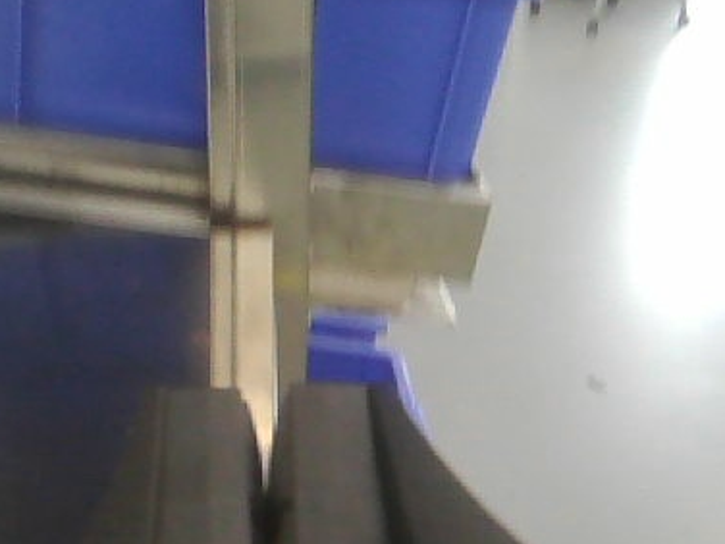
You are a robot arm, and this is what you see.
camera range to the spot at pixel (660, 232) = 107 in.
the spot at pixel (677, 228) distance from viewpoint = 108 in.
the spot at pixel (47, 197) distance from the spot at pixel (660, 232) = 92 in.
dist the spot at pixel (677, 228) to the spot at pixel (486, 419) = 44 in.
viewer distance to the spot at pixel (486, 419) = 75 in.
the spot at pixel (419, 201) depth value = 26 in.
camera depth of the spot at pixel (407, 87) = 25 in.
